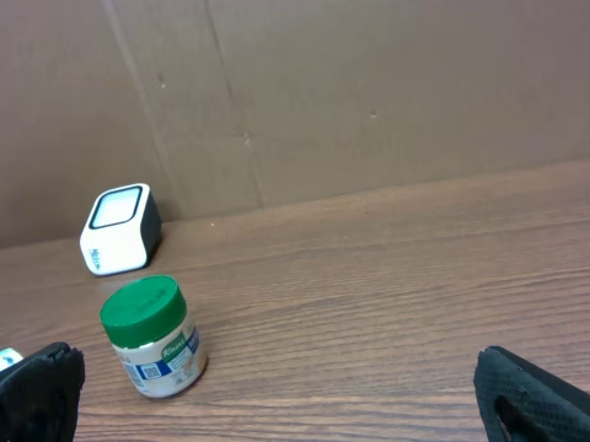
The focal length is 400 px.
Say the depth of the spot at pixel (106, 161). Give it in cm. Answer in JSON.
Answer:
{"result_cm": 66.0}
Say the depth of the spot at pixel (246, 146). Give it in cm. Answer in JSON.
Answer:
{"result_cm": 61.4}
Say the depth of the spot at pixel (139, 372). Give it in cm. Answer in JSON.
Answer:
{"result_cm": 31.7}
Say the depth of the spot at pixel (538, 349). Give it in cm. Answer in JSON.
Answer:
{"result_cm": 29.8}
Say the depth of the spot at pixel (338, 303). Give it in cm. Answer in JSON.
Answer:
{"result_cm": 39.5}
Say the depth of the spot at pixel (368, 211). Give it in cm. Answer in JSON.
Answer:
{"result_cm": 55.6}
